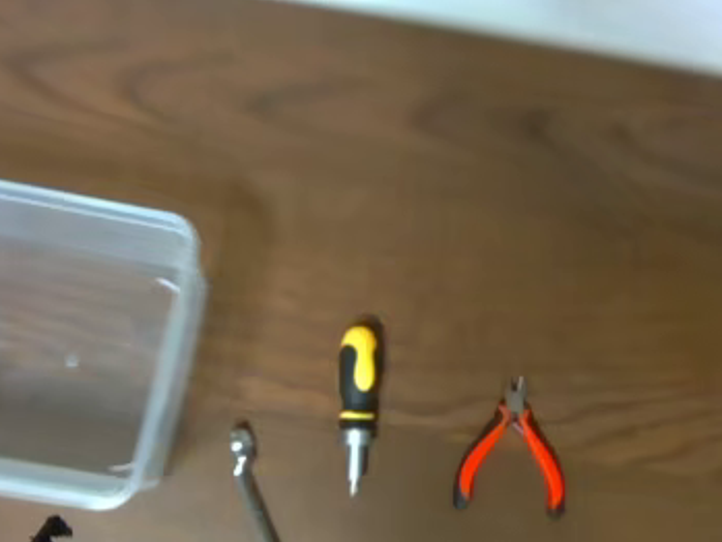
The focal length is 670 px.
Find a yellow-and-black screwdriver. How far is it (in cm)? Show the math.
Position in the image: (361, 344)
Opposite edges: (361, 321), (361, 476)
Size in the image = 476 - 321 = 155 px
True size ≈ 11.3 cm
Depth = focal length * true size / size in the image = 670 * 11.3 / 155 = 48.8 cm
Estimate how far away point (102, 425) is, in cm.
49.1
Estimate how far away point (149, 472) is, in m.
0.471
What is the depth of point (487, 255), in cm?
53.6
